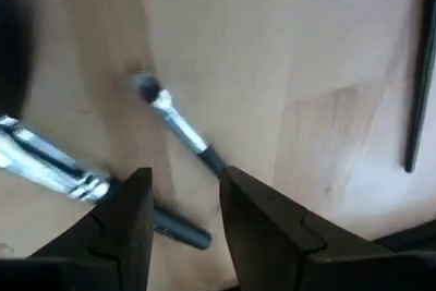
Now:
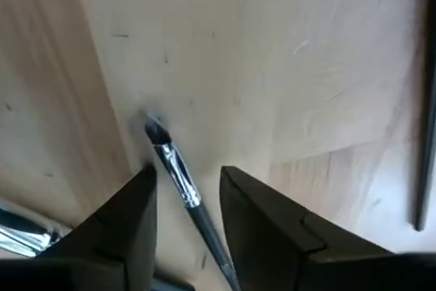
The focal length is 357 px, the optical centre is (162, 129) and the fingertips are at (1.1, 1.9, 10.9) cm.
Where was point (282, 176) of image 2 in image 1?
[295, 114]
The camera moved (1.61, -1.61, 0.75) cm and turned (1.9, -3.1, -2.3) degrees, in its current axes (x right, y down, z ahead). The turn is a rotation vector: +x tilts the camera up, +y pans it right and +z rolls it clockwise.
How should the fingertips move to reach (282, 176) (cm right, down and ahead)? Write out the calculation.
In image 1: (295, 114)
Lens distortion: small
Without the rotation = (295, 114) rotated by (-1.9, 3.1, 2.3) degrees = (318, 132)
Parallax in y = 132 - 176 = -44 px
Pixels from centre = 132 - 129 = 3 px
Depth = (focal length · move down - pixels from centre · move ahead) / parallax = (357 · (-1.61) - 3 · 0.75) / (-44) = (-574.77 - 2.25) / (-44) = -577.02 / (-44) = 13.1 cm
Right of the camera = (x - centre x) · depth / focal length = (282 - 162) · 13.1 / 357 = 4.4 cm
Down from the camera = (y - centre y) · depth / focal length = (176 - 129) · 13.1 / 357 = 1.7 cm
From the fingertips = (right, down, depth) - fingertips = (4.4, 1.7, 13.1) - (1.1, 1.9, 10.9) = (3.3, -0.2, 2.2) cm
Between the fingers? no
